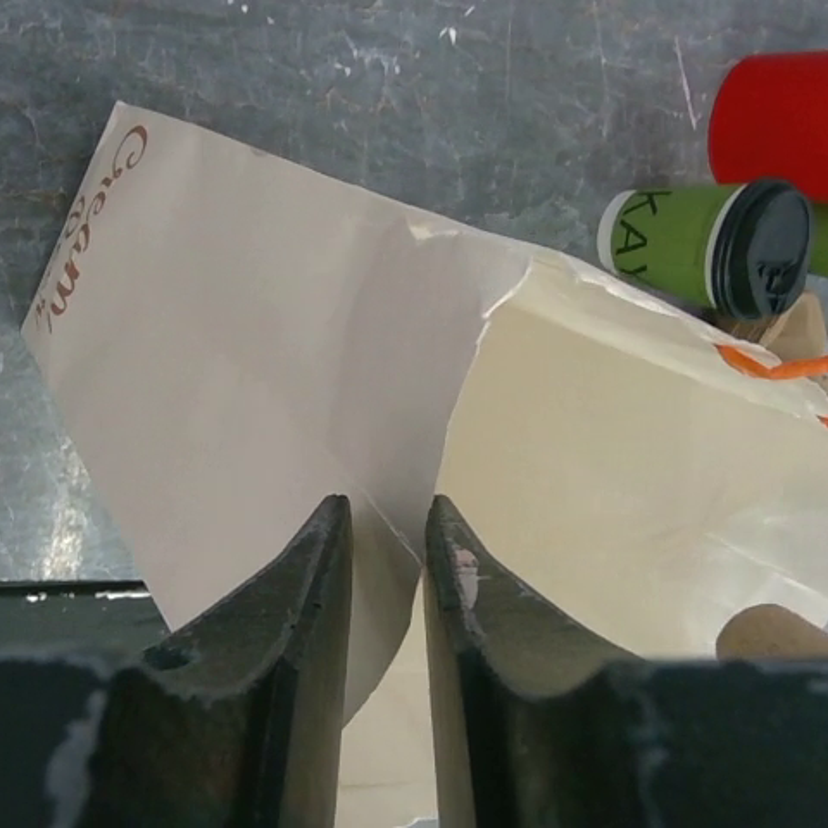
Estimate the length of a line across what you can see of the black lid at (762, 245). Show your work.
True size ≈ 8.1 cm
Opposite edges: (762, 180), (762, 316)
Apparent size = 316 - 180 = 136 px
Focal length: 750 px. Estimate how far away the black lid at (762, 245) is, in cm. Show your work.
Depth = focal length × true size / apparent size = 750 × 8.1 / 136 = 44.7 cm
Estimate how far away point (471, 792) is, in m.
0.073
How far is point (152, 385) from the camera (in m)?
0.220
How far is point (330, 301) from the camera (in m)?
0.170
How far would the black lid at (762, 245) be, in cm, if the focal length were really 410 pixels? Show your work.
Depth = focal length × true size / apparent size = 410 × 8.1 / 136 = 24.4 cm
